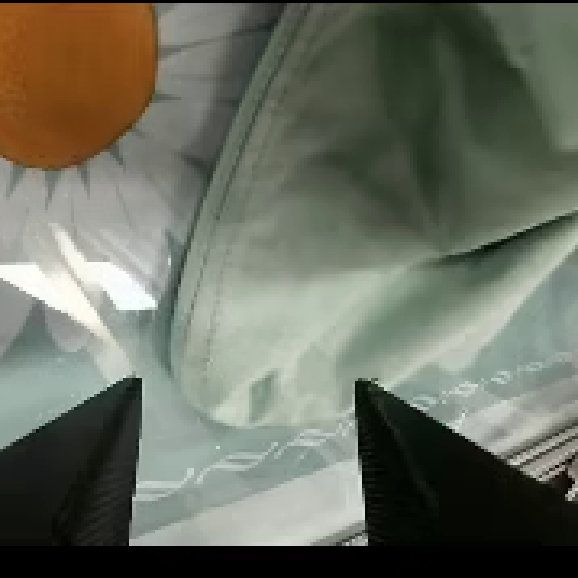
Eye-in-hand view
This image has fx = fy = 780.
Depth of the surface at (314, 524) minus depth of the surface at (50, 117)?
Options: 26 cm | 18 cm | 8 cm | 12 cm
18 cm
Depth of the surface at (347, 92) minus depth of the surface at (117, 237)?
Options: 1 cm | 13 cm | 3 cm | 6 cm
3 cm
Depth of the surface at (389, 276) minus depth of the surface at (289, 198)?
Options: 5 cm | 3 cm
5 cm
